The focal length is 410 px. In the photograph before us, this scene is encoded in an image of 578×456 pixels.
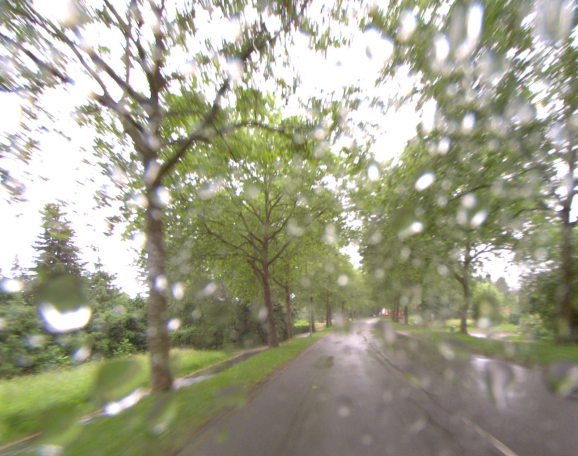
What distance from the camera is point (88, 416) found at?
15.0 m

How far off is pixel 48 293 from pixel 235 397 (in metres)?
37.1

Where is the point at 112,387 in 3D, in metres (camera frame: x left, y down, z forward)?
(7.70, 7.11, 18.21)

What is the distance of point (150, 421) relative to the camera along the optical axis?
20.1 ft

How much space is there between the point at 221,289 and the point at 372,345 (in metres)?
23.9

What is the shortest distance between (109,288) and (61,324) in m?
10.0

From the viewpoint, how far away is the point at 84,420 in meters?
14.8

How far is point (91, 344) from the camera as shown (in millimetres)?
31067

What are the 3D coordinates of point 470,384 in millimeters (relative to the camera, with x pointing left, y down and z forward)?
(-4298, 3601, 8539)

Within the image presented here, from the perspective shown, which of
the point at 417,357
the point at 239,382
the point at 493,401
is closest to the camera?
the point at 493,401

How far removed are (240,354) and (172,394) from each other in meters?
28.5

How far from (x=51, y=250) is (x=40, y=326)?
16.6 m

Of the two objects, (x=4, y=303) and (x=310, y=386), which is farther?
(x=4, y=303)

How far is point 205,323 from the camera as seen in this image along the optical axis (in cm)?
4865

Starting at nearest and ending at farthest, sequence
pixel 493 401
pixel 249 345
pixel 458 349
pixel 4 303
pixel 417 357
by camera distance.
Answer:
pixel 493 401 → pixel 417 357 → pixel 458 349 → pixel 4 303 → pixel 249 345

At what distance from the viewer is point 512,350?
13405mm

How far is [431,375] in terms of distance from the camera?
10.1 metres

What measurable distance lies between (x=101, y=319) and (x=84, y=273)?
818 centimetres

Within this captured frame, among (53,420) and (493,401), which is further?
(53,420)

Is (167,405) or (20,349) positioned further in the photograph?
(20,349)

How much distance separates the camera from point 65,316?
3105 cm

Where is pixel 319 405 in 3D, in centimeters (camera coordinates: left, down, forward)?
(-61, 348, 751)

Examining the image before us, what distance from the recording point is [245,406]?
8060 mm
